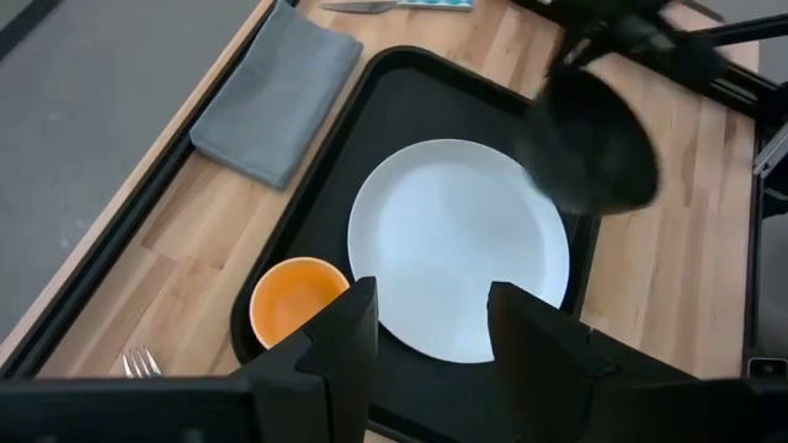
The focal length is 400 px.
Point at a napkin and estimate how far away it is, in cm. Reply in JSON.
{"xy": [255, 127], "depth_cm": 46.6}
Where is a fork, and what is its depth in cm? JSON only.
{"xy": [140, 367], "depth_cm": 37.7}
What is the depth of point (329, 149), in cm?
47.3
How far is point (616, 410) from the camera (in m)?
0.05
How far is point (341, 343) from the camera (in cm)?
6.8
